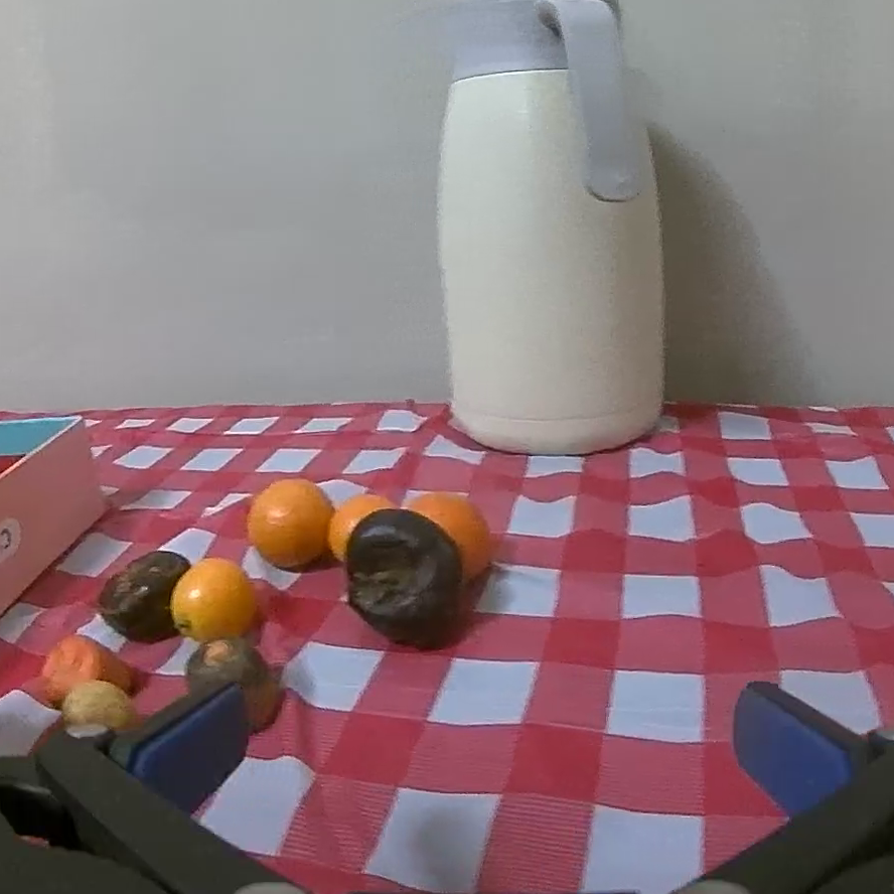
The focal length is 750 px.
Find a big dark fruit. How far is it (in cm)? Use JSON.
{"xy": [403, 565], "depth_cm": 26.1}
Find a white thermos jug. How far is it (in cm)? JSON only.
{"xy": [549, 192], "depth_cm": 34.8}
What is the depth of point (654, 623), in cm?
26.6
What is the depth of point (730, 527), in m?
0.32
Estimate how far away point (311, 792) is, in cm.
19.9
